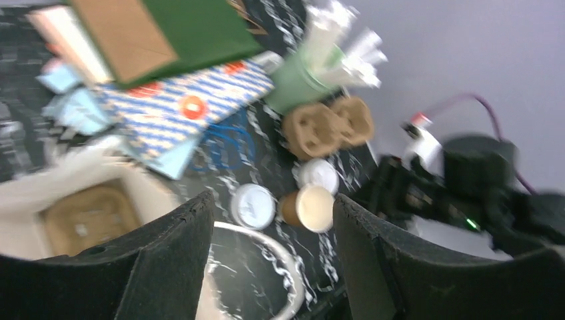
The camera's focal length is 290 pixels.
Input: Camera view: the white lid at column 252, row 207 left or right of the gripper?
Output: Left
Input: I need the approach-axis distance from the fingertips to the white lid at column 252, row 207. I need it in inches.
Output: 8.3 in
